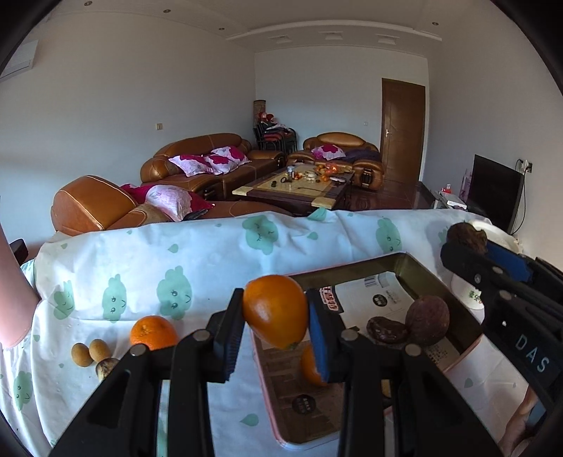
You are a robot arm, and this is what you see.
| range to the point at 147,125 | 2.02 metres |
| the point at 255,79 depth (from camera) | 3.67 metres |
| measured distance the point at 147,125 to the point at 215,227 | 2.70 metres |
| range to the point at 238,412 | 0.13 metres |
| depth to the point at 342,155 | 3.17 metres |
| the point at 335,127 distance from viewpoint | 3.67 metres |
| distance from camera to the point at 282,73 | 3.46 metres |
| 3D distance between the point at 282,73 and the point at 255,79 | 0.60 metres |
